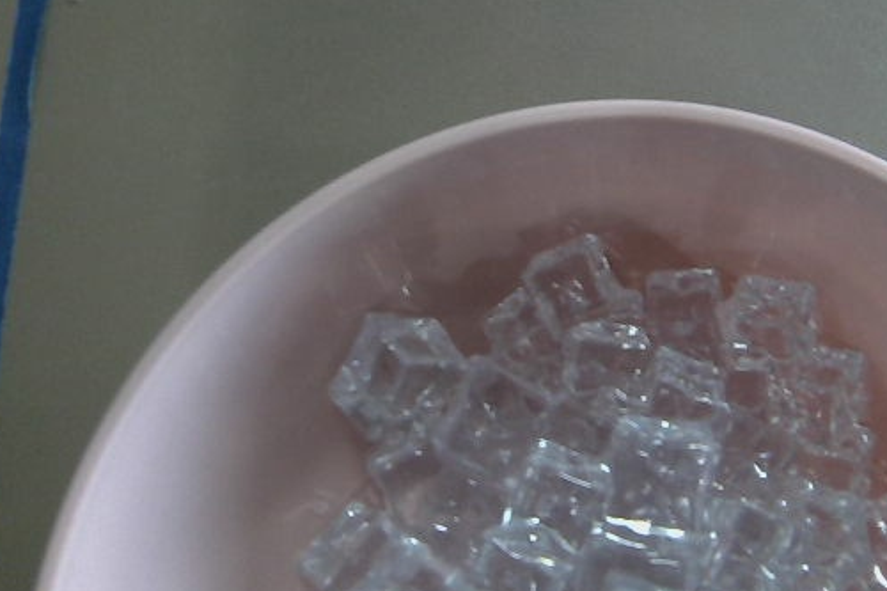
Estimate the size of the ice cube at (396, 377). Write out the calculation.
Real span ≈ 3.2 cm
Endpoints: (367, 438), (426, 318)
Span in the image = √((426 − 367)² + (438 − 318)²) = 134 px
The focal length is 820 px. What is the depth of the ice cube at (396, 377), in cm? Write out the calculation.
Distance from the camera = focal length × real span / span in the image = 820 × 3.2 / 134 = 19.6 cm
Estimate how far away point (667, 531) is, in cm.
18.3
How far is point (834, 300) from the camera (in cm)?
19.6
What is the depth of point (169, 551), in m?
0.164
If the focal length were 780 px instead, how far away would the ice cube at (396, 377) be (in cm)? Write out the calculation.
Distance from the camera = focal length × real span / span in the image = 780 × 3.2 / 134 = 18.6 cm
